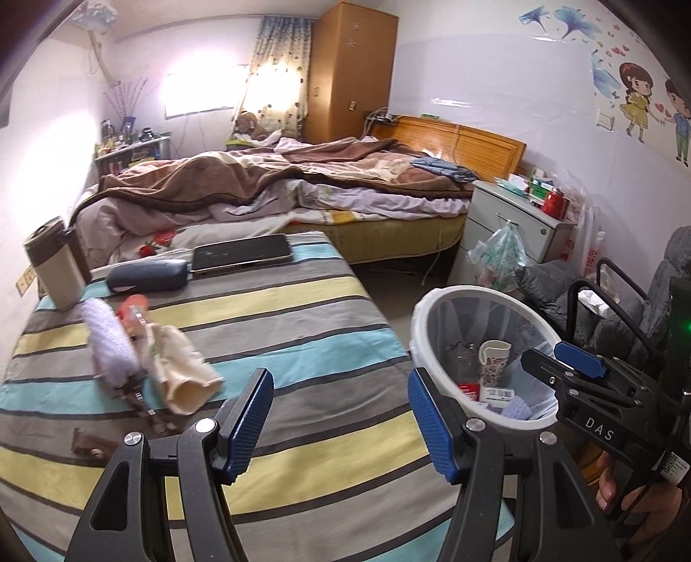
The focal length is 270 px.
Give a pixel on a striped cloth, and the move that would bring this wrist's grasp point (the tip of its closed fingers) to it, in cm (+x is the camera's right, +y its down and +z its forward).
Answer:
[276,320], offset (-7.4, -1.6, 16.0)

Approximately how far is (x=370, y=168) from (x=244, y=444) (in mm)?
1493

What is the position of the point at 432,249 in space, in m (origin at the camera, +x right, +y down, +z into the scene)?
(0.374, -0.222, 1.048)

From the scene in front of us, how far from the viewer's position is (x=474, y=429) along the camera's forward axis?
0.072 metres

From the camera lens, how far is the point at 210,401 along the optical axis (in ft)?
0.665

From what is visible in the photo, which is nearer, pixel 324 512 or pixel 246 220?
pixel 324 512

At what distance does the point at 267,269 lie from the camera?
0.368m

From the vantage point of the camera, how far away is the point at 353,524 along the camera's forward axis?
138mm

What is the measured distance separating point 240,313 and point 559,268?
2.845ft

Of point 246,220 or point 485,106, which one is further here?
point 485,106

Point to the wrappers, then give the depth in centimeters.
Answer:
(151, 359), 17.5 centimeters

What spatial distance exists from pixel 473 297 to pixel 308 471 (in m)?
0.337

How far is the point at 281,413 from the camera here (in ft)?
0.671

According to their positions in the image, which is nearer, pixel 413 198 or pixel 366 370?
pixel 366 370

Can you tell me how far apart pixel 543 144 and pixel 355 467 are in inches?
61.24

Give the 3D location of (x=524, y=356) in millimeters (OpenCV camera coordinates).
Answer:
(141, 41, 168)

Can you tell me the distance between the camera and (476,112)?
118.7 cm

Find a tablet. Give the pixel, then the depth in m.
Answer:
(242,253), 0.381 m

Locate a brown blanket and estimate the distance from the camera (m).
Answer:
[215,182], 0.775 m

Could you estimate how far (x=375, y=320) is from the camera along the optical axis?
305mm

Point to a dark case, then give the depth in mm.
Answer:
[146, 275], 297 mm

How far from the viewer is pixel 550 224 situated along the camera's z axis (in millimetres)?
656

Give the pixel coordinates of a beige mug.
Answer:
(54,268)
